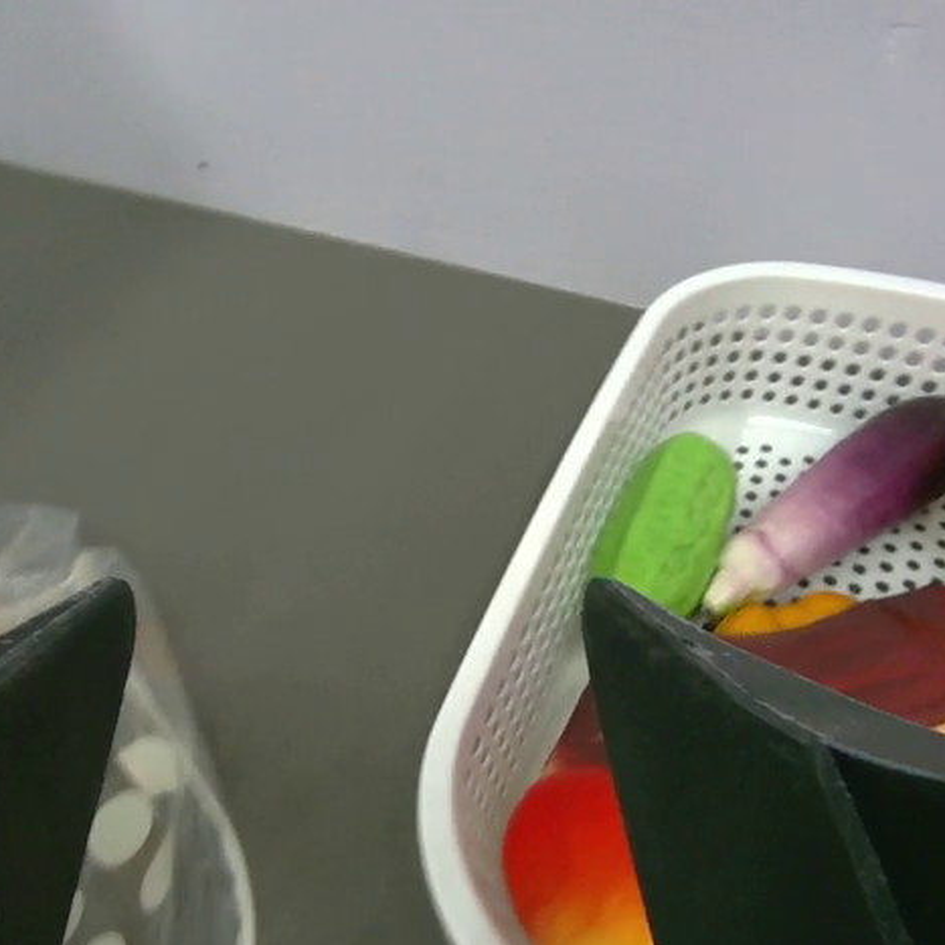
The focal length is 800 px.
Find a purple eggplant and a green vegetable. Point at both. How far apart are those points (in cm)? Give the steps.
Purple eggplant: pixel (897, 464), depth ≈ 34.6 cm
Green vegetable: pixel (658, 545), depth ≈ 32.9 cm
Gap in the image plane ≈ 11.7 cm
Depth gap = 34.6 - 32.9 = 1.7 cm
Distance = √(gap in the image plane² + depth gap²) = √(11.7² + 1.7²) = 11.8 cm
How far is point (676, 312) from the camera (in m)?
0.38
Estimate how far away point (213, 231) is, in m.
0.61
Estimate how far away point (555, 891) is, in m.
0.21
